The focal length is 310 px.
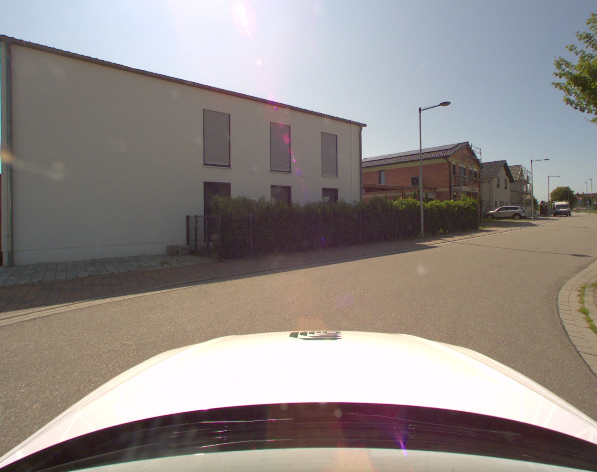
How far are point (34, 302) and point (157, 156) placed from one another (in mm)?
6422

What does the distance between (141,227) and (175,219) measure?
113cm

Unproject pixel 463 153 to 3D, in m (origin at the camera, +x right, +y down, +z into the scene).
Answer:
(16.07, -7.91, 29.33)

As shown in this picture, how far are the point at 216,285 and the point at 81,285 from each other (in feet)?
8.70

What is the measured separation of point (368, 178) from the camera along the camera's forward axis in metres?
32.5

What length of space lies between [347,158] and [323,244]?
6.14m

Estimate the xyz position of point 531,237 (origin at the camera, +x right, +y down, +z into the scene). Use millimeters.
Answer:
(11657, 65, 15294)

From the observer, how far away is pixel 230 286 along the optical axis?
6.57 m

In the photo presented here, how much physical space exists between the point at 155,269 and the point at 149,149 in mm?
4662

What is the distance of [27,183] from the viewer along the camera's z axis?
8.87 metres

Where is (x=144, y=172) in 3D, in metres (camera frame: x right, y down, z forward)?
(-5.10, -2.10, 10.52)

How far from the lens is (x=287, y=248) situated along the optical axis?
10.8 m

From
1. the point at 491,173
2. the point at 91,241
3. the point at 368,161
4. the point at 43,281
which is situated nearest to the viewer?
the point at 43,281

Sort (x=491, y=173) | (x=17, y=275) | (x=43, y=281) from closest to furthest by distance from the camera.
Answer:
(x=43, y=281), (x=17, y=275), (x=491, y=173)

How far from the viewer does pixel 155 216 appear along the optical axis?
1081 centimetres

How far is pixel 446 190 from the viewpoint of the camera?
1062 inches

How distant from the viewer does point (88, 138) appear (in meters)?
9.58

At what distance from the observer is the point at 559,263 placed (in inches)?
327

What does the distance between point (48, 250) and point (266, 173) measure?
7.59 m

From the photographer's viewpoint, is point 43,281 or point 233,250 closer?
point 43,281

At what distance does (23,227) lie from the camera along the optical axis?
8909 mm

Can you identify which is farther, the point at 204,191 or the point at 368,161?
the point at 368,161

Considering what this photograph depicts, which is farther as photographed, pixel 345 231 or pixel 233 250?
pixel 345 231
